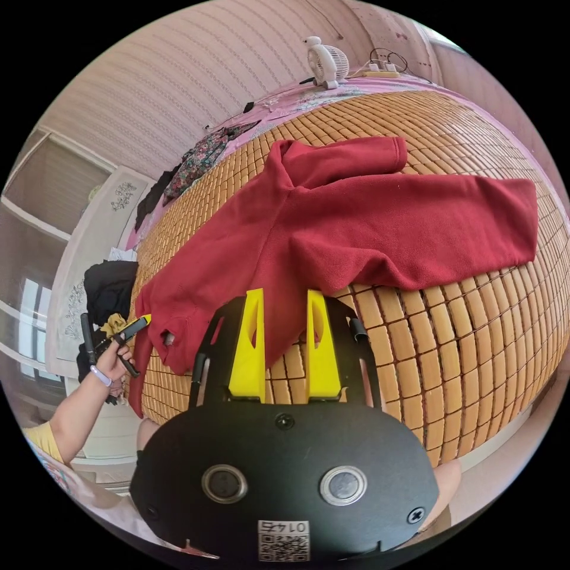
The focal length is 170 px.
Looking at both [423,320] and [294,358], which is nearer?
[423,320]

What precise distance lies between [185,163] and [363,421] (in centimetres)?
85.5

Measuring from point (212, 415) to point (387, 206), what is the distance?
0.21 m

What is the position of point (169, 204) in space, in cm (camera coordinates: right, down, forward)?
(-55.4, -41.3, 62.4)

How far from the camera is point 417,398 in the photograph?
0.11 metres

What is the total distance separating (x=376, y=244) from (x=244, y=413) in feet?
0.56

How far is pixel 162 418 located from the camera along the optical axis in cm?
26.8

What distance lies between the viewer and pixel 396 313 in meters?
0.14

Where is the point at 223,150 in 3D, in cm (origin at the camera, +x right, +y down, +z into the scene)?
(-24.4, -55.5, 49.6)

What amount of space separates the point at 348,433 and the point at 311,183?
231mm

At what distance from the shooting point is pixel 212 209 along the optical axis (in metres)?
0.37

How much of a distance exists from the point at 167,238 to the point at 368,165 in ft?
1.98

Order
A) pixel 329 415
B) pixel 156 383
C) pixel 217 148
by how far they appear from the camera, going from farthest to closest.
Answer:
pixel 217 148, pixel 156 383, pixel 329 415

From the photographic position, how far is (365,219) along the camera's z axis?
0.516 feet

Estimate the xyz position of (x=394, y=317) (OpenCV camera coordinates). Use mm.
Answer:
(106, 26, 140)

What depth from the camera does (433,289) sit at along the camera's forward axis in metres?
0.13

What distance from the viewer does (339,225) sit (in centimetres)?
16.7

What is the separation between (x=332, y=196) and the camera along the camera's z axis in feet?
0.51

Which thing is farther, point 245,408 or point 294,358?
point 294,358

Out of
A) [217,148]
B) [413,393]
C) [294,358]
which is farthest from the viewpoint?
[217,148]

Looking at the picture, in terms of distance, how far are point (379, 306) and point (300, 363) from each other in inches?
3.99

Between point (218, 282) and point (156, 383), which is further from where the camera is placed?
point (156, 383)

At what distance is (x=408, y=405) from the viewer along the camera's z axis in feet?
0.35
